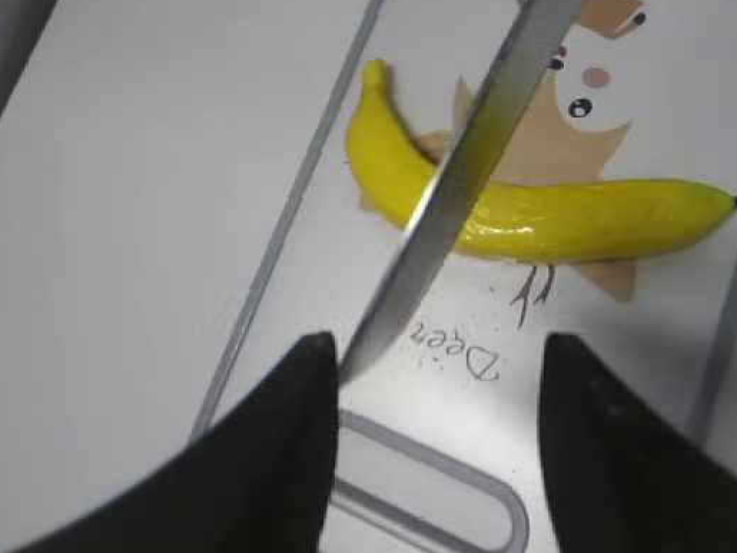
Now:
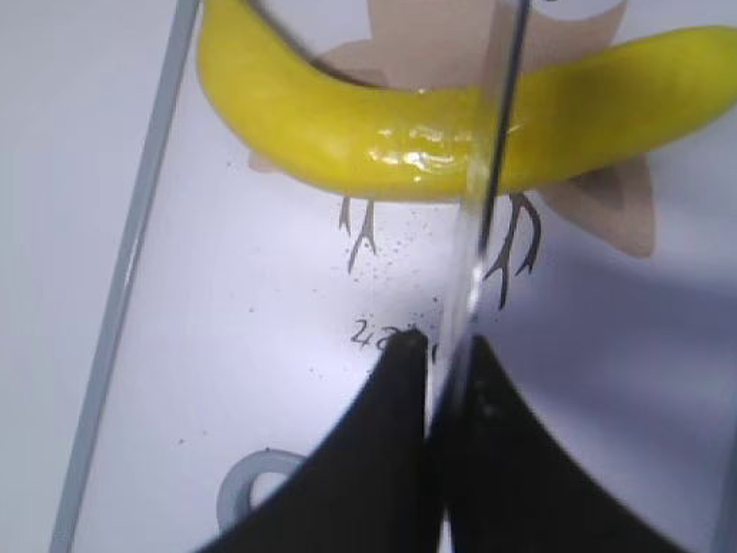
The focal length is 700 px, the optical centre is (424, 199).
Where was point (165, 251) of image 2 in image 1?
[295, 259]
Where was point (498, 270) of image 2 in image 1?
[520, 299]
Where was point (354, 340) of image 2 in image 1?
[413, 337]
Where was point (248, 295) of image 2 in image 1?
[345, 296]
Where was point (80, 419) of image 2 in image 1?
[220, 368]
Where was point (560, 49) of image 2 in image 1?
[580, 151]
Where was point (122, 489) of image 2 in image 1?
hidden
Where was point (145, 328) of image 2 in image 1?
[273, 310]
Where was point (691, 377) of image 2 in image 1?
[653, 394]
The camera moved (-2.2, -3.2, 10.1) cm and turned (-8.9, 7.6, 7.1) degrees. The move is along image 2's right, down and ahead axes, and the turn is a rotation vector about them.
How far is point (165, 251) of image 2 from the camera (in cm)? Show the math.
In image 1: (295, 259)
Lens distortion: small
Without the rotation = (295, 259) rotated by (8.9, -7.6, -7.1) degrees = (199, 172)
Parallax in y = 172 - 251 = -79 px
Pixels from centre = 172 - 199 = -27 px
Depth = (focal length * move down - pixels from centre * move ahead) / parallax = (700 * (-3.2) - (-27) * 10.1) / (-79) = (-2240 - (-272.7)) / (-79) = -1967.3 / (-79) = 24.9 cm
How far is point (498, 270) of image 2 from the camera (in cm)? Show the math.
In image 1: (520, 299)
Lens distortion: small
Without the rotation = (520, 299) rotated by (8.9, -7.6, -7.1) degrees = (431, 183)
Parallax in y = 183 - 270 = -87 px
Pixels from centre = 183 - 199 = -16 px
Depth = (focal length * move down - pixels from centre * move ahead) / parallax = (700 * (-3.2) - (-16) * 10.1) / (-87) = (-2240 - (-161.6)) / (-87) = -2078.4 / (-87) = 23.9 cm
